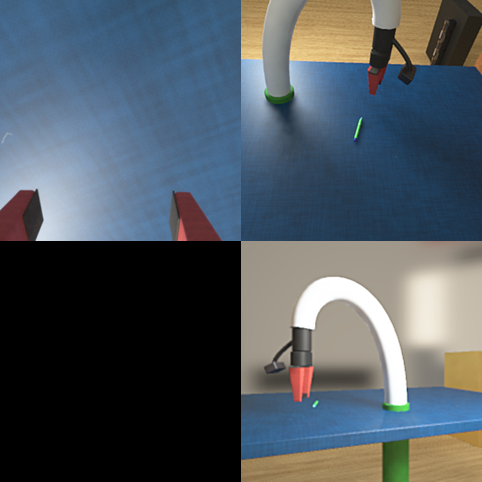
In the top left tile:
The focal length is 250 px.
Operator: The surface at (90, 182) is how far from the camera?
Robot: 15.8cm.
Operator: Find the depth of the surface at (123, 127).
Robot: 14.0cm.
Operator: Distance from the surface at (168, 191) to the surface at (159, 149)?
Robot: 3.3cm.
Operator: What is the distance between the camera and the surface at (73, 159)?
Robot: 15.1cm.
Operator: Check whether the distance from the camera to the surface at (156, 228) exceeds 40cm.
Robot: No.
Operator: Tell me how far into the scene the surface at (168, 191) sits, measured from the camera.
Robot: 15.9cm.
